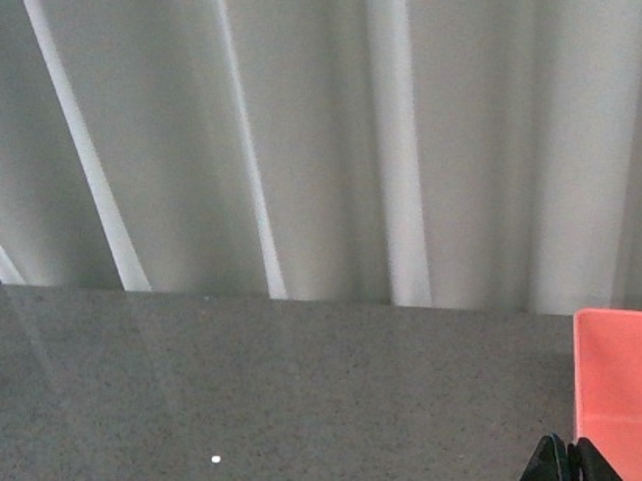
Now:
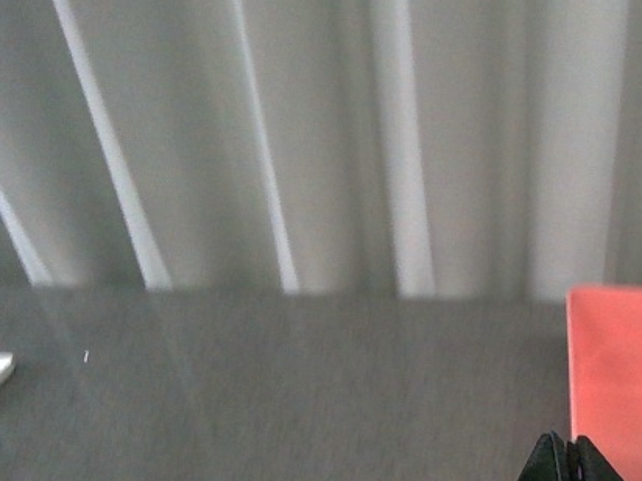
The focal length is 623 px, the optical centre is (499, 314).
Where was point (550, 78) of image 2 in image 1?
[561, 79]
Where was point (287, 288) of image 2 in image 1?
[273, 295]
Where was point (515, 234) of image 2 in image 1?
[517, 243]
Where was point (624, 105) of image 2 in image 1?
[639, 109]
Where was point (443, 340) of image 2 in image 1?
[438, 357]
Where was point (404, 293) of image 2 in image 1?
[398, 303]
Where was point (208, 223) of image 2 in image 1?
[190, 224]
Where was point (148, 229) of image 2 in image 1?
[125, 230]
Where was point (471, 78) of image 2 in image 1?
[475, 76]
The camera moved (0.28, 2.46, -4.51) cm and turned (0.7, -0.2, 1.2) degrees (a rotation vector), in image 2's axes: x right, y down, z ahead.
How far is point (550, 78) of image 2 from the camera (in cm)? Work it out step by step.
In image 1: (561, 79)
Lens distortion: small
With the camera's turn undone = (561, 79) rotated by (-0.7, 0.2, -1.2) degrees = (558, 86)
Shift in x = 558 - 550 = 8 px, too small to triangulate
Estimated depth ≈ 60.4 cm
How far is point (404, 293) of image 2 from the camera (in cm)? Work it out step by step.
In image 1: (398, 303)
Lens distortion: small
With the camera's turn undone = (398, 303) rotated by (-0.7, 0.2, -1.2) degrees = (400, 313)
Shift in y = 313 - 293 = 20 px
Pixels from centre = 313 - 314 = -1 px
Depth = (focal length × move down - pixels from centre × move ahead) / shift = (623 × 2.46 - (-1) × (-4.51)) / 20 = (1532.58 - 4.51) / 20 = 1528.07 / 20 = 76.4 cm
